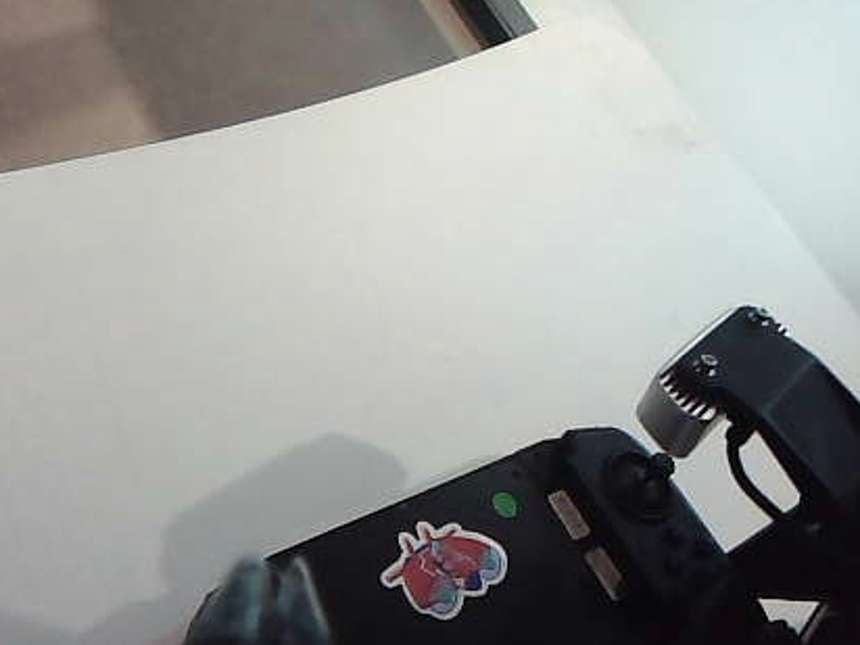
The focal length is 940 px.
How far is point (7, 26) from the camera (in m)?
1.371
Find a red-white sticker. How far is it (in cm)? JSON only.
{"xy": [449, 564], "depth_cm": 34.7}
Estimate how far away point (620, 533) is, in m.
0.371
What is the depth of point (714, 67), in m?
1.334
